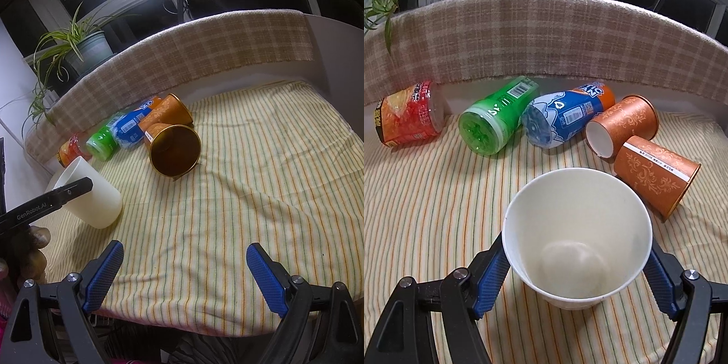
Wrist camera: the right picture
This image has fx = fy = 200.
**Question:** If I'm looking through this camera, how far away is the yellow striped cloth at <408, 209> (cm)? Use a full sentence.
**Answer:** Looking through the camera, the yellow striped cloth at <408, 209> is about 20.0 centimetres away.

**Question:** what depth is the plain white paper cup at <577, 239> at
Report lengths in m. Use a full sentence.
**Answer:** From the viewpoint of this photo, the plain white paper cup at <577, 239> is 0.148 metres away.

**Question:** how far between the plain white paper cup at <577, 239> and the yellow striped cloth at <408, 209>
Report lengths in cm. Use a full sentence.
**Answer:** The 3D distance between the plain white paper cup at <577, 239> and the yellow striped cloth at <408, 209> comes to 19.5 centimetres.

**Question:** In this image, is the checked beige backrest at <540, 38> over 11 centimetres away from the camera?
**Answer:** Yes.

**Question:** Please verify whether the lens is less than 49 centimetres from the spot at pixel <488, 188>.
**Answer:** Yes.

